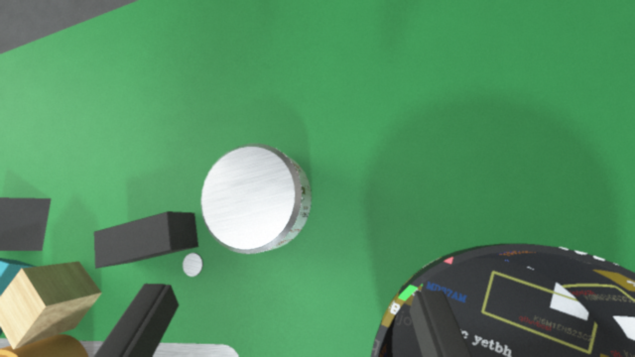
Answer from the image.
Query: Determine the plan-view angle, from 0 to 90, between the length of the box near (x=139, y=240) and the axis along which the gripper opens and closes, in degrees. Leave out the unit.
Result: 14
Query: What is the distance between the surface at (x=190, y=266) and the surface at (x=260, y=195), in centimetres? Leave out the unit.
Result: 11
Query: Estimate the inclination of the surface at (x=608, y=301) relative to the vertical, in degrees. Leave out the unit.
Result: 12
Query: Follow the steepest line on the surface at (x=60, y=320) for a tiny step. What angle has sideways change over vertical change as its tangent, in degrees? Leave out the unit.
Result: 0
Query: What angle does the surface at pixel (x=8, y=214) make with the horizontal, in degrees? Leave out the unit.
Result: 19
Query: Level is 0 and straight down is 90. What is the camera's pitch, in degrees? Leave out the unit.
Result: 73
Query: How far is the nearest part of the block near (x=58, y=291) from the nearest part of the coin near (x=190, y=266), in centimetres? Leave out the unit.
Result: 10
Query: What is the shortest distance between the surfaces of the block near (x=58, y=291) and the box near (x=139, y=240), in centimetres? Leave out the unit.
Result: 4
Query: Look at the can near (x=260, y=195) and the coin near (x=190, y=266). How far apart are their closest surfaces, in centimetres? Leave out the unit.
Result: 4
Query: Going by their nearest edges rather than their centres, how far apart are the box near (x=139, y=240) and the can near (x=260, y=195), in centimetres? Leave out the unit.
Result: 3
